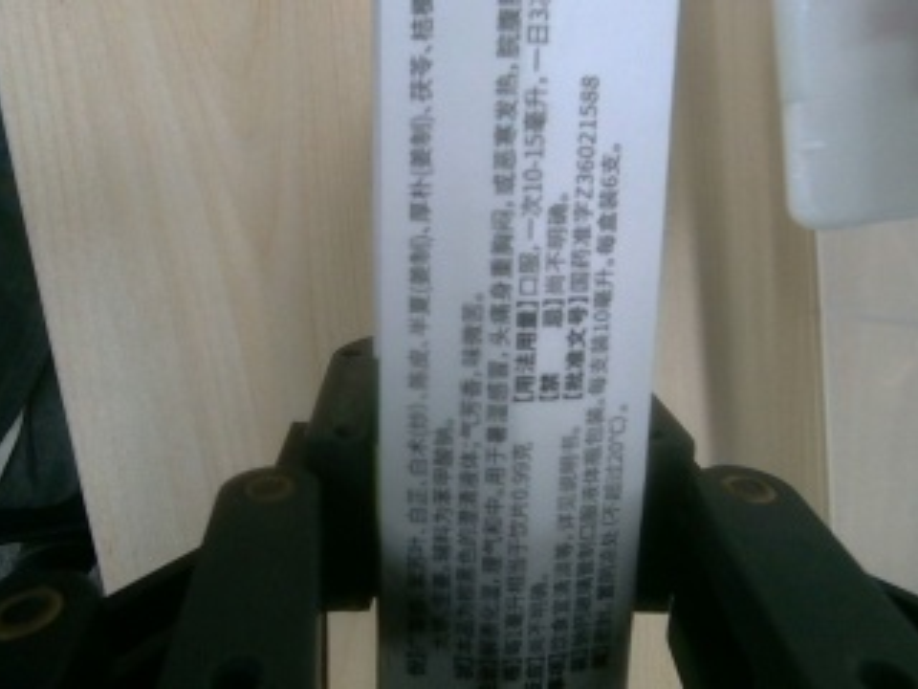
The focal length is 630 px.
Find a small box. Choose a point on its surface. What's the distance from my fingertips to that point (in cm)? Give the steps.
Where the fingertips would meet: at (461, 380), depth ≈ 11.2 cm
Small box: at (523, 288), depth ≈ 6.6 cm
Ahead = object depth - fingertip depth = 6.6 - 11.2 = -4.6 cm
Right of the fingertips ≈ 0.3 cm
Down from the fingertips ≈ -1.2 cm
Total distance = sqrt(ahead^2 + right^2 + down^2) = sqrt((-4.6)^2 + 0.3^2 + (-1.2)^2) = 4.8 cm
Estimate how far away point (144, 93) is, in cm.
16.5
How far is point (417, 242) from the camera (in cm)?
6.5
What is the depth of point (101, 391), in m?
0.178
